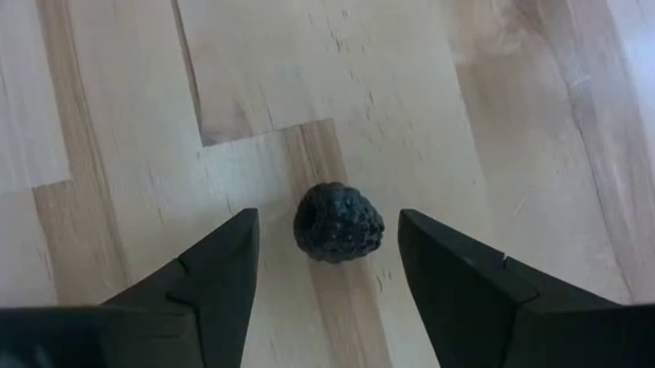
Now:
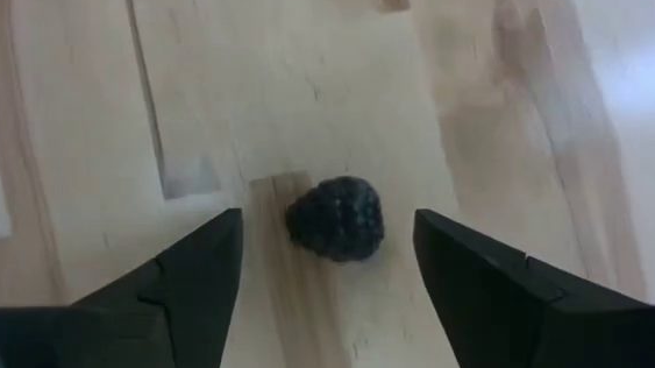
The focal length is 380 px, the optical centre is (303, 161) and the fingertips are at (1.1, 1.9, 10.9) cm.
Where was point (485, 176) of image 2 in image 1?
[503, 122]
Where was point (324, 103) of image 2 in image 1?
[346, 53]
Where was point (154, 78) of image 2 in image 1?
[190, 37]
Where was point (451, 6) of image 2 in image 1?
out of view
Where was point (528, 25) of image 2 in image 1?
out of view
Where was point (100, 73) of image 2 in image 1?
[143, 35]
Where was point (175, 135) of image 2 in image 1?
[210, 87]
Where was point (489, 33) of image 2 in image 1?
out of view
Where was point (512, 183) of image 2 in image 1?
[529, 128]
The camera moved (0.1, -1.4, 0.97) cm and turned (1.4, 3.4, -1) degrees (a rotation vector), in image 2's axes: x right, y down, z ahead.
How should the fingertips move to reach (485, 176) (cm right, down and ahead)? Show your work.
Match in image 1: (503, 122)
Lens distortion: small
Without the rotation = (503, 122) rotated by (-1.4, -3.4, 1) degrees = (475, 136)
Shift in y = 136 - 176 = -40 px
Pixels from centre = 136 - 161 = -25 px
Depth = (focal length * move down - pixels from centre * move ahead) / shift = (380 * (-1.4) - (-25) * 0.97) / (-40) = (-532 - (-24.25)) / (-40) = -507.75 / (-40) = 12.7 cm
Right of the camera = (x - centre x) * depth / focal length = (485 - 303) * 12.7 / 380 = 6.1 cm
Down from the camera = (y - centre y) * depth / focal length = (176 - 161) * 12.7 / 380 = 0.5 cm
From the fingertips = (right, down, depth) - fingertips = (6.1, 0.5, 12.7) - (1.1, 1.9, 10.9) = (5.0, -1.4, 1.8) cm
Would the fingertips close on that exact spot? no
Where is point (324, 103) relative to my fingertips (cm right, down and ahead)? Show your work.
Match in image 1: (346, 53)
Lens distortion: small
Without the rotation = (346, 53) rotated by (-1.4, -3.4, 1) degrees = (325, 64)
Shift in y = 64 - 103 = -39 px
Pixels from centre = 64 - 161 = -97 px
Depth = (focal length * move down - pixels from centre * move ahead) / shift = (380 * (-1.4) - (-97) * 0.97) / (-39) = (-532 - (-94.09)) / (-39) = -437.91 / (-39) = 11.2 cm
Right of the camera = (x - centre x) * depth / focal length = (324 - 303) * 11.2 / 380 = 0.6 cm
Down from the camera = (y - centre y) * depth / focal length = (103 - 161) * 11.2 / 380 = -1.7 cm
From the fingertips = (right, down, depth) - fingertips = (0.6, -1.7, 11.2) - (1.1, 1.9, 10.9) = (-0.5, -3.6, 0.3) cm
Would the fingertips close on that exact spot? no
